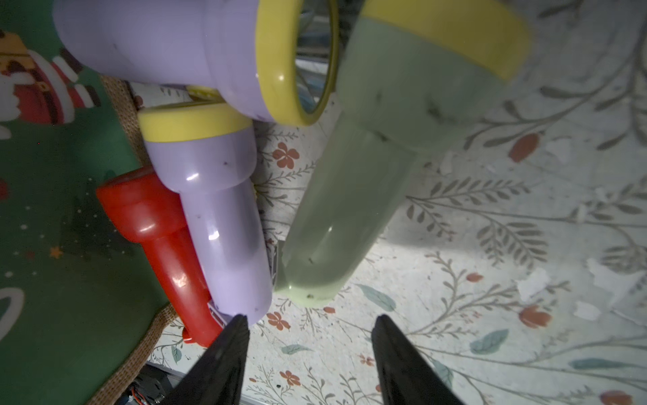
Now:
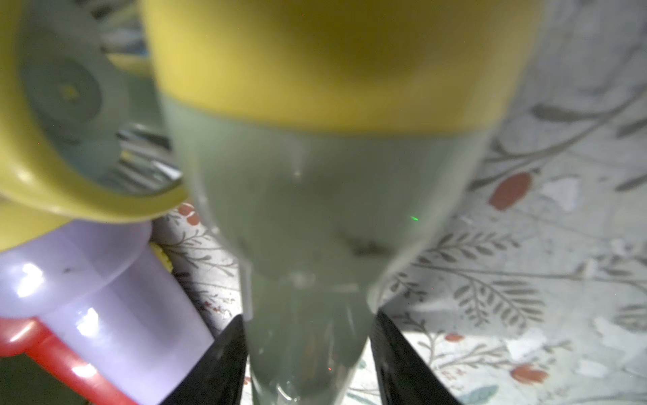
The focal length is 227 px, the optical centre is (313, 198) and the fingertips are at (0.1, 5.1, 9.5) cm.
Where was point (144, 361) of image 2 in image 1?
[232, 263]
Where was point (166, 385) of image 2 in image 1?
[238, 290]
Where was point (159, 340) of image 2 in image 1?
[248, 248]
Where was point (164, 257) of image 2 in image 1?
[254, 190]
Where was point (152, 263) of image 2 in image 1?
[250, 190]
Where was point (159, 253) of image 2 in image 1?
[252, 186]
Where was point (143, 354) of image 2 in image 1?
[234, 256]
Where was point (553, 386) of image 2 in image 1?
[555, 330]
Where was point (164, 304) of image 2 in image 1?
[254, 221]
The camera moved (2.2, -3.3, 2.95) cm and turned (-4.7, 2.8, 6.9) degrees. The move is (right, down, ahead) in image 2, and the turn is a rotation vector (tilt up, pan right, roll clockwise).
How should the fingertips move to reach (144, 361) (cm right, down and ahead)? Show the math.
Same point in image 1: (232, 263)
Lens distortion: small
Without the rotation = (232, 263) rotated by (4.7, -2.8, -6.9) degrees = (229, 254)
Parallax in y = 254 - 361 = -107 px
Pixels from centre = 254 - 198 = 56 px
Depth = (focal length * move down - pixels from centre * move ahead) / parallax = (227 * (-3.3) - 56 * 2.95) / (-107) = (-749.1 - 165.2) / (-107) = -914.3 / (-107) = 8.5 cm
Right of the camera: about -6.3 cm
Down from the camera: about 5.7 cm
From the fingertips = (right, down, depth) - fingertips = (-6.3, 5.7, 8.5) - (0.1, 5.1, 9.5) = (-6.4, 0.6, -1.0) cm
Between the fingers? no
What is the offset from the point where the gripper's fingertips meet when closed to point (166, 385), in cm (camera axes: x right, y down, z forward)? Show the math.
Same point in image 1: (238, 290)
Lens distortion: small
Without the rotation = (238, 290) rotated by (4.7, -2.8, -6.9) degrees = (238, 279)
Parallax in y = 279 - 385 = -106 px
Pixels from centre = 279 - 198 = 81 px
Depth = (focal length * move down - pixels from centre * move ahead) / parallax = (227 * (-3.3) - 81 * 2.95) / (-106) = (-749.1 - 238.95) / (-106) = -988.05 / (-106) = 9.3 cm
Right of the camera: about -6.0 cm
Down from the camera: about 7.2 cm
From the fingertips = (right, down, depth) - fingertips = (-6.0, 7.2, 9.3) - (0.1, 5.1, 9.5) = (-6.1, 2.1, -0.2) cm
Between the fingers? no
